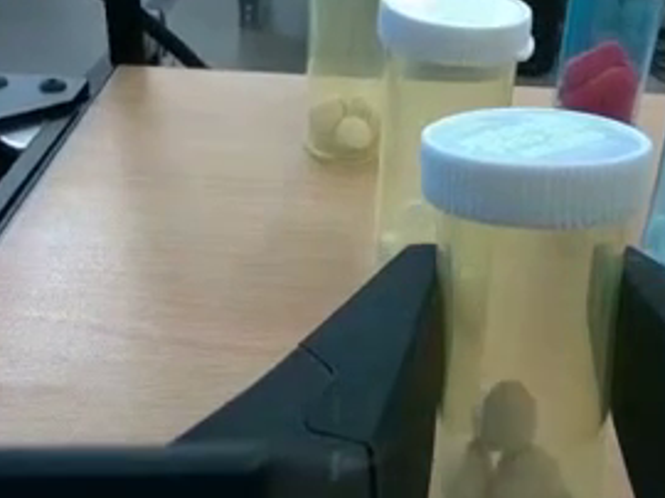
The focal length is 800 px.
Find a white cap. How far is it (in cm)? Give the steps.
Pixel: (525, 168)
Opposite edges: (422, 168), (646, 168)
Size in pixels = 646 - 422 = 224 px
True size ~ 2.5 cm
Depth = focal length * true size / size in pixels = 800 * 2.5 / 224 = 8.9 cm
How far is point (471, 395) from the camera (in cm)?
9.8
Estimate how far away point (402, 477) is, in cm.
7.3
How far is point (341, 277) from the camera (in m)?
0.17
